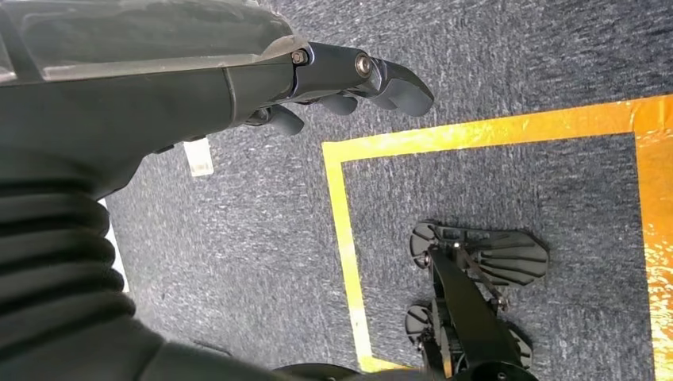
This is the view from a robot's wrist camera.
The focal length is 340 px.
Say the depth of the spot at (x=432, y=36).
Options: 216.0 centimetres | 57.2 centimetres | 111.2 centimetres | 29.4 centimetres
57.2 centimetres
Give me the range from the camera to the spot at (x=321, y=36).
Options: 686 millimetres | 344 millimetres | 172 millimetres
686 millimetres
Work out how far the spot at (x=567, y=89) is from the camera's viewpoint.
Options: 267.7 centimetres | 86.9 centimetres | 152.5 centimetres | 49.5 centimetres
49.5 centimetres
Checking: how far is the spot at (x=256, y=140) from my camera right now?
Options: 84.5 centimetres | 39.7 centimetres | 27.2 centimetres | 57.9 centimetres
84.5 centimetres
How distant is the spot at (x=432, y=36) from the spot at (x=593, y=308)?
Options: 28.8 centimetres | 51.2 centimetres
51.2 centimetres
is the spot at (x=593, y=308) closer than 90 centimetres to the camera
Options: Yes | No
Yes
